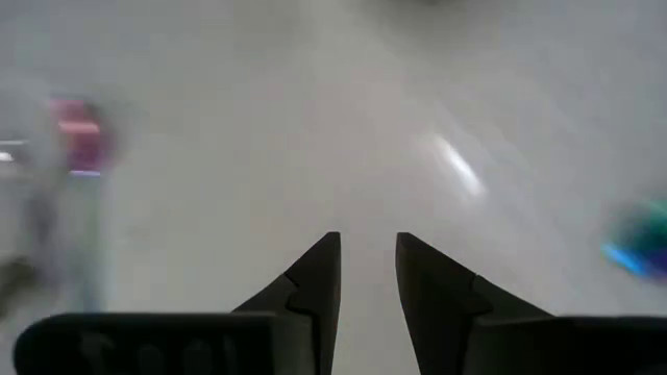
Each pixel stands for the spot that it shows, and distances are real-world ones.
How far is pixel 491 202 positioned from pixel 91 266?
12.16 inches

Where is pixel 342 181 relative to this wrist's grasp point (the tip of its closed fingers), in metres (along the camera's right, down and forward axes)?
(-0.007, -0.025, 0.124)

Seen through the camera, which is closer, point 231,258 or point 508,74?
point 508,74

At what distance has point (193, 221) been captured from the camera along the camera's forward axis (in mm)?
258

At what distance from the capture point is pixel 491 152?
8.31 inches

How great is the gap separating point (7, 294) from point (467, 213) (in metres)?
0.348

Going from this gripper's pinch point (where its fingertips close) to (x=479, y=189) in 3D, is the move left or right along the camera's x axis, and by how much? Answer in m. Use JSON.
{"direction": "right", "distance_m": 0.078}

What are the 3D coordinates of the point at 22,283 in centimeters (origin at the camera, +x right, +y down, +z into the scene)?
(-25.1, 7.4, 26.8)

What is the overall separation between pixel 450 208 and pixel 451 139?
45mm

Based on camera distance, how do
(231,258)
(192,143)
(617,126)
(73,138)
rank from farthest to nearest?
(73,138)
(192,143)
(231,258)
(617,126)

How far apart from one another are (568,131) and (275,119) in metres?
0.193

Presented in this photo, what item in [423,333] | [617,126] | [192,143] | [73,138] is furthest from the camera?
[73,138]

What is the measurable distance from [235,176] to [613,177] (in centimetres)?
24.3

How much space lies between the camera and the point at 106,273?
27.1cm

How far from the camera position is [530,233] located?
0.648 ft

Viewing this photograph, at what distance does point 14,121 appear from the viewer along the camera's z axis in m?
0.327

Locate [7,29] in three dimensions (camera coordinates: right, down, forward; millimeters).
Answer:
(-342, -168, 351)

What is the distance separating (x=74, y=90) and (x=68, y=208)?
11.3 cm

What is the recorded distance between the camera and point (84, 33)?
322mm

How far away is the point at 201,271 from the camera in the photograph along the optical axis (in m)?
0.249

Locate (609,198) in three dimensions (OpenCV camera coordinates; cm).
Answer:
(15.5, 0.4, 19.0)

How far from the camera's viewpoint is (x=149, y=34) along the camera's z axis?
0.301 meters

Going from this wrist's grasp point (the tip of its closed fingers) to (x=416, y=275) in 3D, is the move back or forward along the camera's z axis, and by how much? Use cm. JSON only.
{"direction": "back", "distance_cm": 2.5}

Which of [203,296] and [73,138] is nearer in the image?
[203,296]

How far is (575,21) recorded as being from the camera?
211mm

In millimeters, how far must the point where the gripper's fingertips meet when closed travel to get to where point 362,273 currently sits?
115

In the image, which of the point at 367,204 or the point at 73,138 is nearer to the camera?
the point at 367,204
